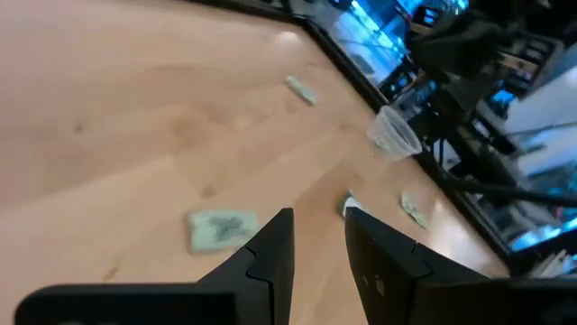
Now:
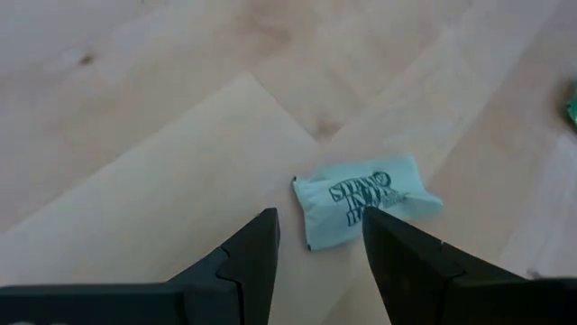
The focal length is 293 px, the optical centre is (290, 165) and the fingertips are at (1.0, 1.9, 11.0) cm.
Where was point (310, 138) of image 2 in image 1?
[197, 197]
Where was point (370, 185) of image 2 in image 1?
[229, 223]
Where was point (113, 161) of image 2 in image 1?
[73, 188]
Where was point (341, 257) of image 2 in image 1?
[208, 257]
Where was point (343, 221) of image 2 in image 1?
[211, 238]
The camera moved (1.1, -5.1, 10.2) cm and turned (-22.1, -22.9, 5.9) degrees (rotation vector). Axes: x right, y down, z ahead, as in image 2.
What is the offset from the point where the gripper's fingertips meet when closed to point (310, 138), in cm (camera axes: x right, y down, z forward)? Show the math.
Match in image 1: (197, 197)
Lens distortion: small
Without the rotation = (197, 197) rotated by (22.1, 22.9, -5.9) degrees = (315, 85)
Parallax in y = 85 - 138 = -53 px
Pixels from centre = 85 - 165 = -80 px
Depth = (focal length * move down - pixels from centre * move ahead) / parallax = (293 * (-5.1) - (-80) * 10.2) / (-53) = (-1494.3 - (-816)) / (-53) = -678.3 / (-53) = 12.8 cm
Right of the camera = (x - centre x) * depth / focal length = (310 - 290) * 12.8 / 293 = 0.9 cm
Down from the camera = (y - centre y) * depth / focal length = (138 - 165) * 12.8 / 293 = -1.2 cm
Offset = (right, down, depth) - fingertips = (0.9, -1.2, 12.8) - (1.0, 1.9, 11.0) = (-0.1, -3.1, 1.8) cm
If I closed now, would that point be between the fingertips? no
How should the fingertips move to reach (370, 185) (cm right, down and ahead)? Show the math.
Match in image 1: (229, 223)
Lens distortion: small
Without the rotation = (229, 223) rotated by (22.1, 22.9, -5.9) degrees = (349, 107)
Parallax in y = 107 - 185 = -78 px
Pixels from centre = 107 - 165 = -58 px
Depth = (focal length * move down - pixels from centre * move ahead) / parallax = (293 * (-5.1) - (-58) * 10.2) / (-78) = (-1494.3 - (-591.6)) / (-78) = -902.7 / (-78) = 11.6 cm
Right of the camera = (x - centre x) * depth / focal length = (370 - 290) * 11.6 / 293 = 3.2 cm
Down from the camera = (y - centre y) * depth / focal length = (185 - 165) * 11.6 / 293 = 0.8 cm
Offset = (right, down, depth) - fingertips = (3.2, 0.8, 11.6) - (1.0, 1.9, 11.0) = (2.2, -1.1, 0.6) cm
If I closed now, would that point be between the fingertips? maybe
